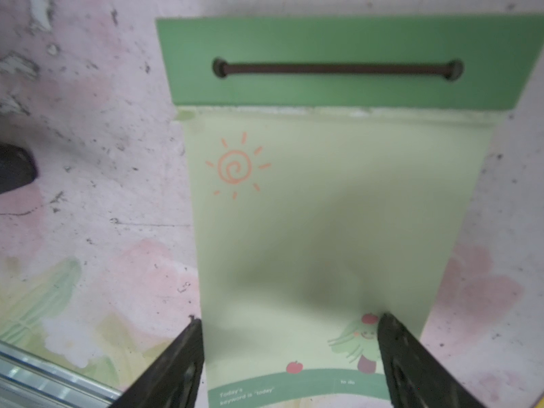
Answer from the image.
How far forward along the gripper's pointing direction does the thin pale page sit relative to the gripper's fingertips? Answer: 6 mm along the approach axis.
How much do the fingers need to go left or right to get in line with the thin pale page? Answer: 13 mm to the right, approximately.
how about the thin pale page, up or down from the gripper axis in the gripper cam? Answer: Move up in the image.
